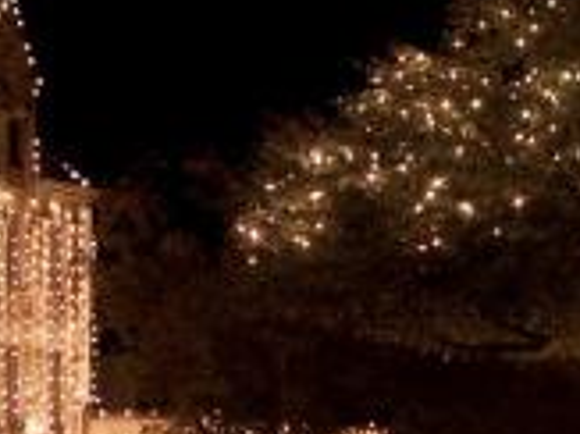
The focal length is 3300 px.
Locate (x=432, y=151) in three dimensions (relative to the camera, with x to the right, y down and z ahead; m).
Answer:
(1.63, -0.76, 37.84)

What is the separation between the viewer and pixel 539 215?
121 feet

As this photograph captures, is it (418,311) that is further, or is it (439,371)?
(439,371)

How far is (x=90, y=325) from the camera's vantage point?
2995 inches

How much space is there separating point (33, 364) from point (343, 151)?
112ft

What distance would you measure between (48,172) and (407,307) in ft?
120

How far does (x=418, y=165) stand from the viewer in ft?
125

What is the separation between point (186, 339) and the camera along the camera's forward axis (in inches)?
2745

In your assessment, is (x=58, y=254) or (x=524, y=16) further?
(x=58, y=254)

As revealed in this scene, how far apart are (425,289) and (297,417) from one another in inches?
1175

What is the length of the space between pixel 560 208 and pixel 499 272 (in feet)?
6.02

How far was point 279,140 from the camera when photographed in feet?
159

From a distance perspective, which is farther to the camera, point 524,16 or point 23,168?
point 23,168

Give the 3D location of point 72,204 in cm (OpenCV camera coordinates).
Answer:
(-495, -28, 7539)

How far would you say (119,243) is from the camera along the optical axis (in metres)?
74.1

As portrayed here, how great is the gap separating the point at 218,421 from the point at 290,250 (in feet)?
98.1

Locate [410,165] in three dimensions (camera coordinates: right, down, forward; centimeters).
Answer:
(140, -60, 3816)

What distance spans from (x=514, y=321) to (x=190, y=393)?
99.7 feet

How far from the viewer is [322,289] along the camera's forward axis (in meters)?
40.9

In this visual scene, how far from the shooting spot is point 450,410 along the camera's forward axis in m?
72.3

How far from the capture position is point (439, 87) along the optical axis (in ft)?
124
